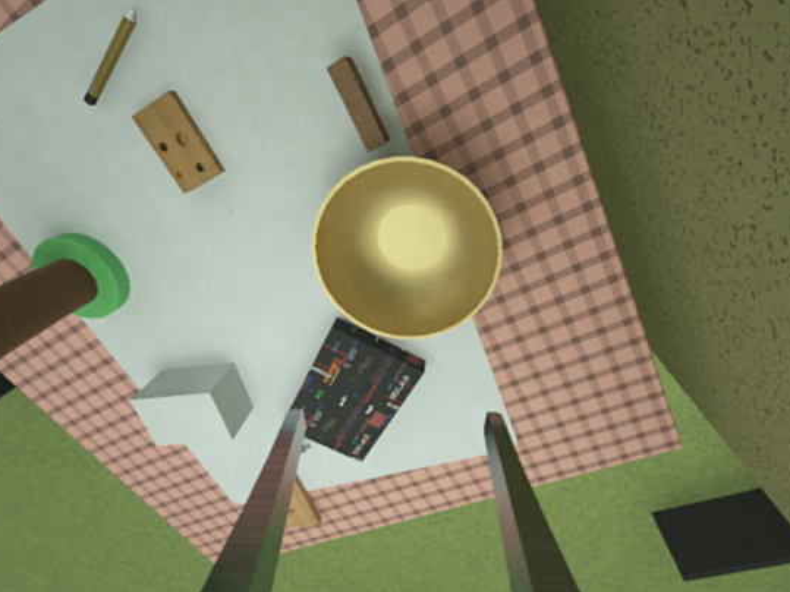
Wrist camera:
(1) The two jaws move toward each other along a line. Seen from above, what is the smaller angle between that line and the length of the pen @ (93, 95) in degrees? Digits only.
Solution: 47
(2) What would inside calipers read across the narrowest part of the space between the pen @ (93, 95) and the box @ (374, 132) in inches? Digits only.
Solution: 6
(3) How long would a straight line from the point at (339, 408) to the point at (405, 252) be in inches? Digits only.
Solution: 8
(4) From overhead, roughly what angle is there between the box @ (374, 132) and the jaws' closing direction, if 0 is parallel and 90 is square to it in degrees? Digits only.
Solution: 62
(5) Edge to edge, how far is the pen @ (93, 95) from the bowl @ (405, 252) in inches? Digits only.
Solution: 8
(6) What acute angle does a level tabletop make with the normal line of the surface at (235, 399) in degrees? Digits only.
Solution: 0
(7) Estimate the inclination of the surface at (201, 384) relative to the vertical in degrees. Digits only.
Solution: 0
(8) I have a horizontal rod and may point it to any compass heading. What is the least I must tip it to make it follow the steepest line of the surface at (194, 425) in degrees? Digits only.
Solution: 0
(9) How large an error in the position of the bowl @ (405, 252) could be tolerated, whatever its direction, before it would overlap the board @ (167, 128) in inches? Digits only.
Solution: 4
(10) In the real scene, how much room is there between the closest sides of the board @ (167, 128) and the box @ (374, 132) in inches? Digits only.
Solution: 5
